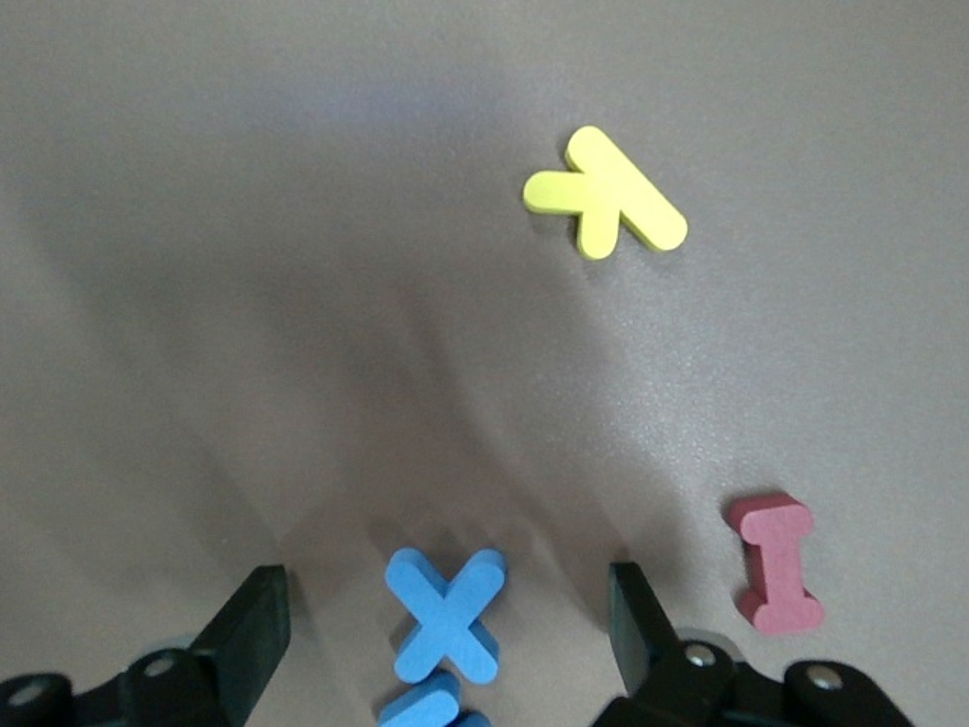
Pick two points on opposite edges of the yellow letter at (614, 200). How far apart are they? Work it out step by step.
Physical size ≈ 2.0 cm
Edge pixels: (575, 240), (643, 173)
Size in the image = √((643 - 575)² + (240 - 173)²) = 95 px
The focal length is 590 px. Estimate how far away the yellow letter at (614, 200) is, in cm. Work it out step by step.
Depth = focal length × physical size / size in the image = 590 × 2.0 / 95 = 12.4 cm
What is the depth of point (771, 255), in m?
0.134
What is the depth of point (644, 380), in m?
0.138
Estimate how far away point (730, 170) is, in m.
0.132
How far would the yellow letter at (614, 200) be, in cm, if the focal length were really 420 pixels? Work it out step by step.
Depth = focal length × physical size / size in the image = 420 × 2.0 / 95 = 8.8 cm
